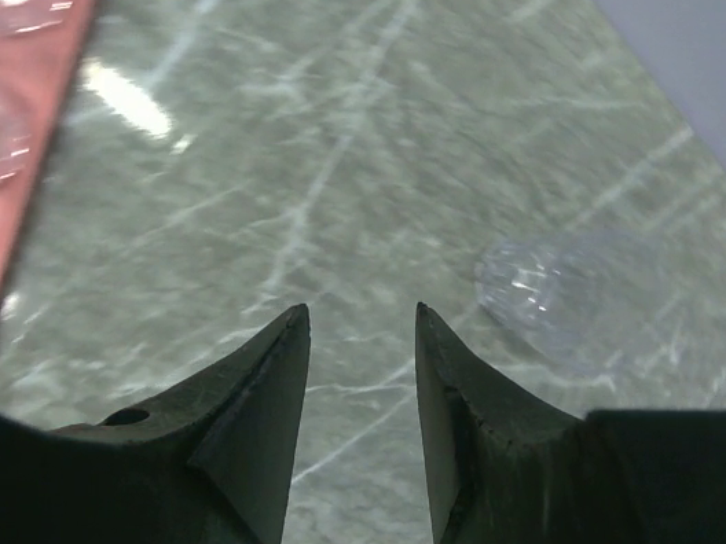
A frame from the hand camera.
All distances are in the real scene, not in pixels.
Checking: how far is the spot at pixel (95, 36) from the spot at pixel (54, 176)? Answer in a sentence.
In the real scene, the spot at pixel (95, 36) and the spot at pixel (54, 176) are separated by 7.9cm, point to point.

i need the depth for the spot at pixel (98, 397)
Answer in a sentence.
Measured from the camera, the spot at pixel (98, 397) is 31.9cm away.

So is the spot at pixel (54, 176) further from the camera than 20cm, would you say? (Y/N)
Y

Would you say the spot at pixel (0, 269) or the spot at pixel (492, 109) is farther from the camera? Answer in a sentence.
Of the two, the spot at pixel (0, 269) and the spot at pixel (492, 109), the farther is the spot at pixel (492, 109).

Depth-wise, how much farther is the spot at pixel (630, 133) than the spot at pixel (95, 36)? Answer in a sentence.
Measured from the camera, the spot at pixel (630, 133) sits behind the spot at pixel (95, 36) by 10.6cm.

